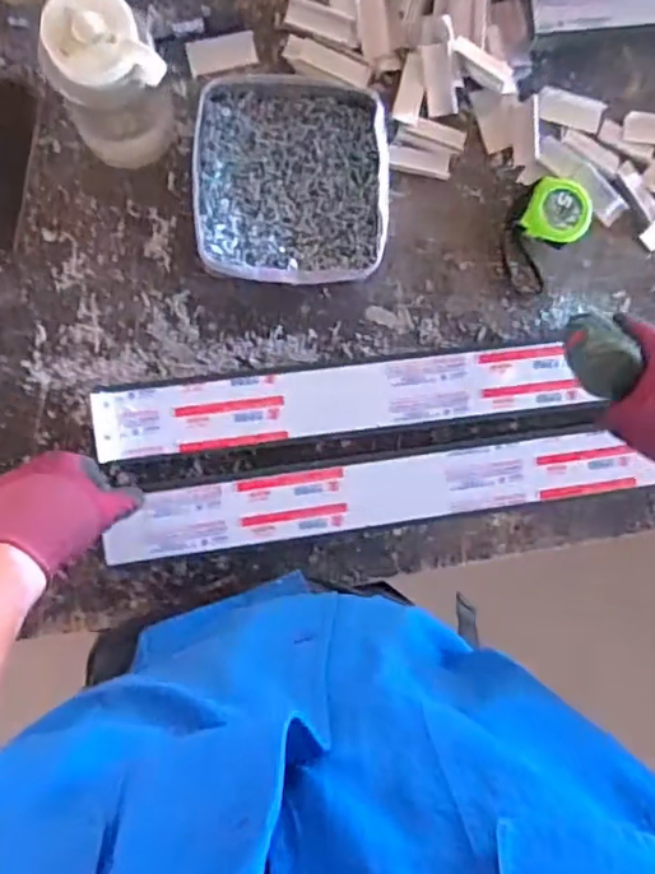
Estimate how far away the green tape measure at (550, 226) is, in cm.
76.1
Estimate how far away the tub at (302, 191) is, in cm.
73.0
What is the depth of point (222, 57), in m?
0.73
